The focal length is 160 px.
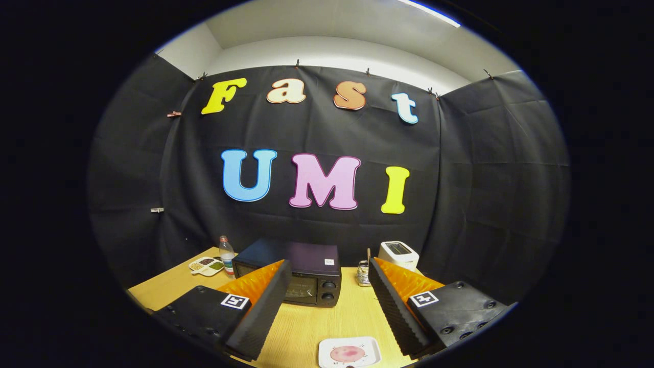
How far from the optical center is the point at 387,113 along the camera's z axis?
0.878 metres

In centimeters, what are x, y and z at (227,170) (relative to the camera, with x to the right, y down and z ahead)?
(-57.8, -10.4, 77.8)

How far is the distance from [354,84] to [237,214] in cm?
114.5

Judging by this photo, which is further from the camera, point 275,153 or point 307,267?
point 275,153

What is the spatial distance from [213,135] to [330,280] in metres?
1.038

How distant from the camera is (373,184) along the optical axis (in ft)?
2.836

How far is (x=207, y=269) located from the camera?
0.520 meters

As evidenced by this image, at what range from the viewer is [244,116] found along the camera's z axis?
77.9 centimetres

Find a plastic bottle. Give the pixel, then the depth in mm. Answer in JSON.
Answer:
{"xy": [226, 254], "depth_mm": 516}

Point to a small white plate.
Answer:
(350, 353)

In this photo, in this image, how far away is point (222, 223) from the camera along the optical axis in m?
0.774

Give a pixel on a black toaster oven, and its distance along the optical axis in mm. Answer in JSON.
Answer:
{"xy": [302, 274], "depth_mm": 416}

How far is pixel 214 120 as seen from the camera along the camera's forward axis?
0.753m

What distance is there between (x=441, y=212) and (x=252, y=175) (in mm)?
1175

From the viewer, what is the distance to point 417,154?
898mm

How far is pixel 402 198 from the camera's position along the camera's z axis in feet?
2.905

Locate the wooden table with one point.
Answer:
[337,319]

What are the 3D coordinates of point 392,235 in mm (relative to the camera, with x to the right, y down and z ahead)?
(353, 329, 879)

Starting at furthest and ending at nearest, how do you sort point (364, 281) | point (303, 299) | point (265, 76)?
point (265, 76) > point (364, 281) > point (303, 299)

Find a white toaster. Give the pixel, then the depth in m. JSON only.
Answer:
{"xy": [398, 254], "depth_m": 0.606}

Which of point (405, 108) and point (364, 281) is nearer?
point (364, 281)

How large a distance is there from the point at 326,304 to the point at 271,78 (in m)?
1.385

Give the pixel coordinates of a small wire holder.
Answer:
(363,274)
